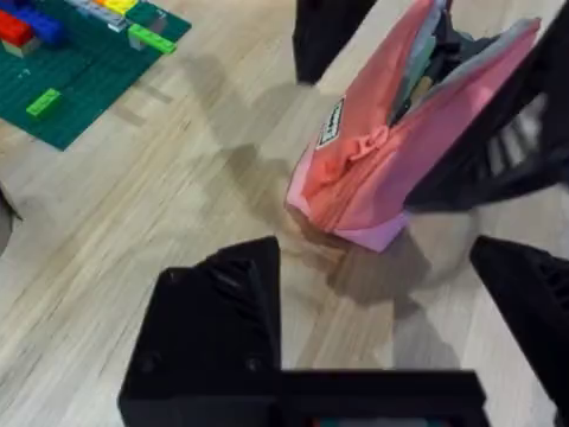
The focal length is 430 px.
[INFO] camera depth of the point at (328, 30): 22cm.
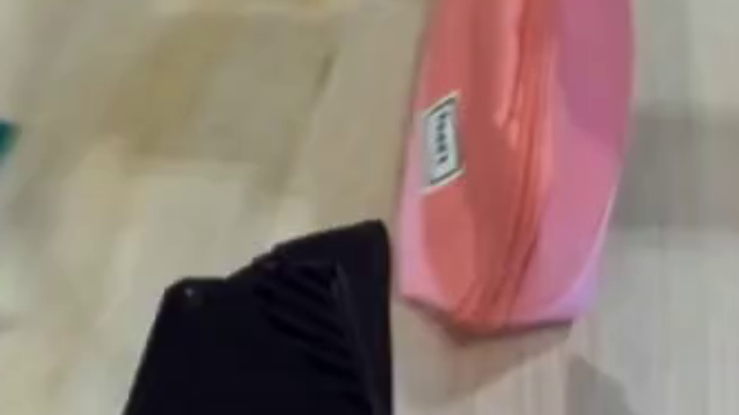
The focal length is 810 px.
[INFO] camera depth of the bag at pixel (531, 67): 27cm.
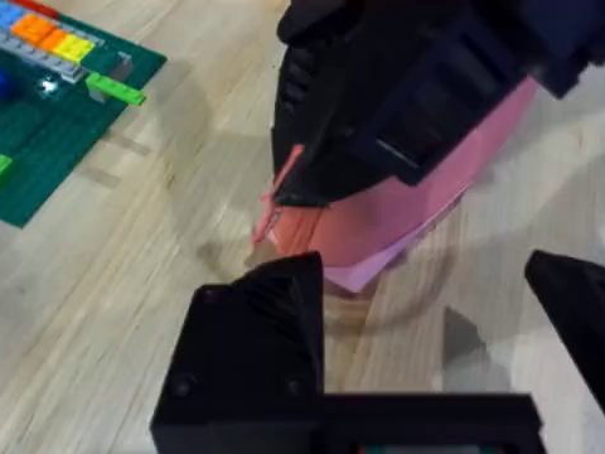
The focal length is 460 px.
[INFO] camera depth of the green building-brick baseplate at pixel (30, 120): 30cm.
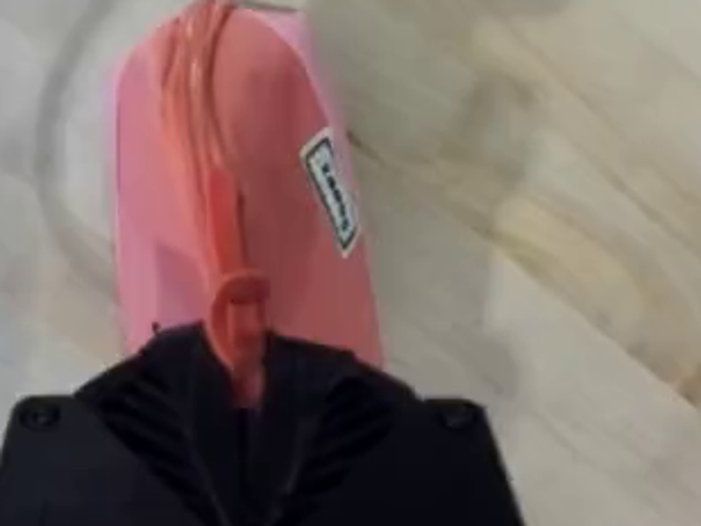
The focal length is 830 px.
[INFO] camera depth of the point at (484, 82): 32cm.
